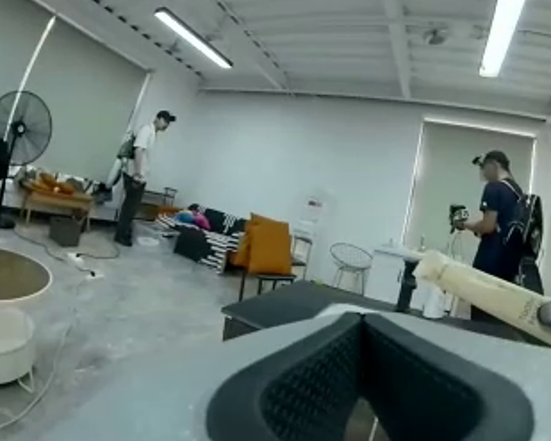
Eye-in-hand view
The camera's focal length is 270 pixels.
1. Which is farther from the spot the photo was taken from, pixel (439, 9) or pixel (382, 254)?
pixel (382, 254)
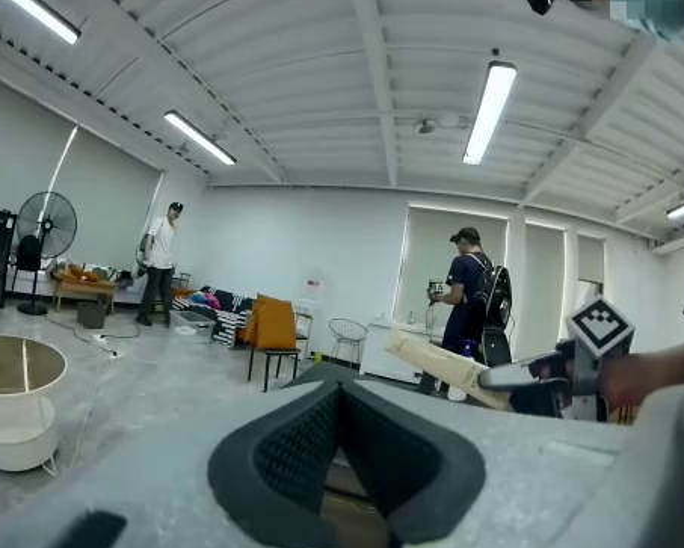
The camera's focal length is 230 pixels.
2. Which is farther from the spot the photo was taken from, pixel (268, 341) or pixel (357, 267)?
pixel (357, 267)
